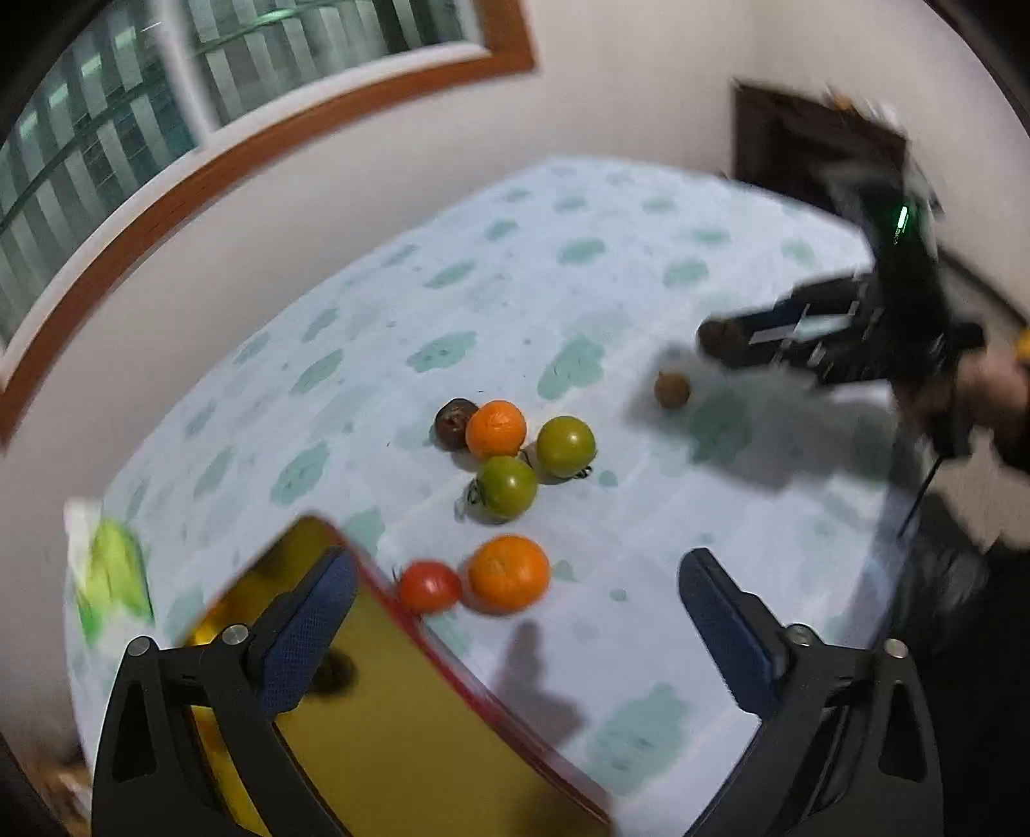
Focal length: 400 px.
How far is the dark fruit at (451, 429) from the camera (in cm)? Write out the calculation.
Physical span ~ 3.8 cm
Edge pixels: (446, 450), (460, 398)
Span in pixels = sqrt((460 - 446)**2 + (450 - 398)**2) = 54 px
Depth = focal length * physical span / span in pixels = 400 * 3.8 / 54 = 28.1 cm
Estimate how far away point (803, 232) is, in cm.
39.1
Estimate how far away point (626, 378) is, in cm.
28.8
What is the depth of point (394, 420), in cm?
30.8
